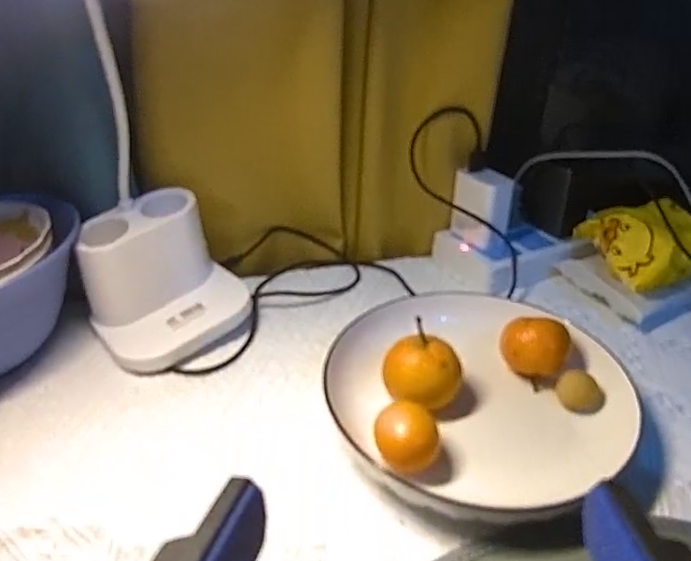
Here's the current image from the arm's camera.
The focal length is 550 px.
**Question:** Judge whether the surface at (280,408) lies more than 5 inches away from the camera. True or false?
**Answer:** true

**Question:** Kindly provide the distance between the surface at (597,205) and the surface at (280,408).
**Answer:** About 324 millimetres.

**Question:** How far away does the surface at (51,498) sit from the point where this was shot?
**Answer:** 227 millimetres, roughly.

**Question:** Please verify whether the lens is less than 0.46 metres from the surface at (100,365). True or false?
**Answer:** true

